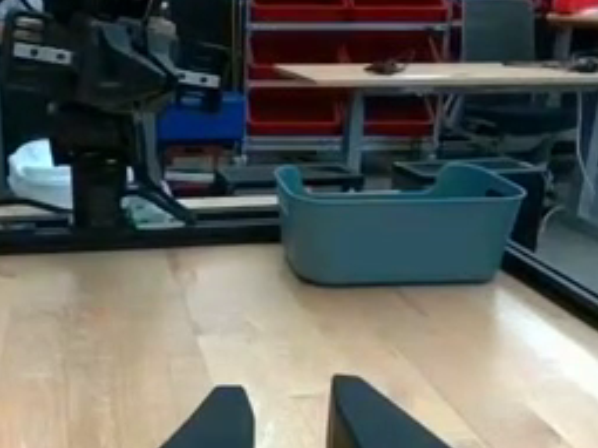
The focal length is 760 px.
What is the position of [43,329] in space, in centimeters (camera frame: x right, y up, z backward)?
(-19.4, -8.0, -55.0)

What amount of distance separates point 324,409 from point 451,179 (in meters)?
0.384

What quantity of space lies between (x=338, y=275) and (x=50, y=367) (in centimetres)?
27.8

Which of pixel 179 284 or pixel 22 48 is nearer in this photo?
pixel 22 48

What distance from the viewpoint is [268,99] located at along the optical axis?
372.5 centimetres

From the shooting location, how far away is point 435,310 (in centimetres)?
63.4

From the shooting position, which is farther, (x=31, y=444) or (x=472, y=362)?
(x=472, y=362)

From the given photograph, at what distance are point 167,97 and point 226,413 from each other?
47.0 cm

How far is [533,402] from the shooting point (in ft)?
1.628

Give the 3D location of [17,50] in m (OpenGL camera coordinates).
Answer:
(-0.201, 0.124, -0.525)

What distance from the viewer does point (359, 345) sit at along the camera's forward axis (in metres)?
0.560

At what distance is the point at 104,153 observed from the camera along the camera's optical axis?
2.335 ft

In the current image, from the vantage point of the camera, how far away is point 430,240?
690 millimetres

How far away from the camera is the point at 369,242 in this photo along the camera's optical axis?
67.5cm

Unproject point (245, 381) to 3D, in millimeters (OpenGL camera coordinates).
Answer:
(-37, -104, -496)

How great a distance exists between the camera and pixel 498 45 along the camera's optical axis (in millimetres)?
4201

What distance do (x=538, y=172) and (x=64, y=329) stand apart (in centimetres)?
237.2

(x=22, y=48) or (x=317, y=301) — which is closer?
(x=22, y=48)

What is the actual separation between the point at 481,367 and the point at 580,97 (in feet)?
12.089

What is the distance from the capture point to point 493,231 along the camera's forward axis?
0.702 meters

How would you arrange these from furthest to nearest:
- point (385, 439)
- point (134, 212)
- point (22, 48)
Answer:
1. point (134, 212)
2. point (22, 48)
3. point (385, 439)

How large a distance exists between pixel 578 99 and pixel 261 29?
5.247 feet

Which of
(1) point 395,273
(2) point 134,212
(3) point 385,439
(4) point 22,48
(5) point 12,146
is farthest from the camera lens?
(5) point 12,146
